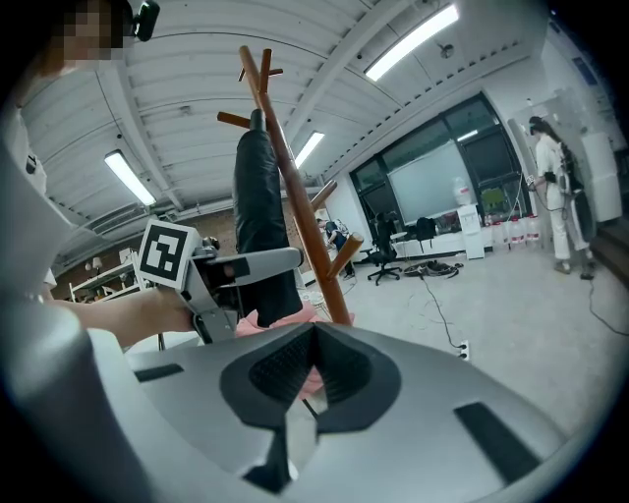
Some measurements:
(1) Which one is closer up, point x=232, y=158 or point x=362, y=264?
Solution: Point x=232, y=158
(2) Say the depth of point x=365, y=296. Round it. Write numbers in words.
Solution: Seven feet
(3) Next, the distance between point x=232, y=158 and point x=365, y=296. Round it. Write numbers in words.
Solution: Ten feet
(4) how much deeper in the frame is point x=226, y=238 than point x=385, y=307
Round it. Write numbers in words.
Solution: Four feet
(5) Let me know the depth of point x=211, y=167. Round it. Write numbers in words.
Solution: Six feet
(6) How far off is point x=211, y=167 from point x=226, y=238? Round it. Write numbers in words.
Solution: Five feet
(7) Guess how far point x=347, y=182 is from the lens. Round it. Write numbers in words.
Solution: Eleven feet
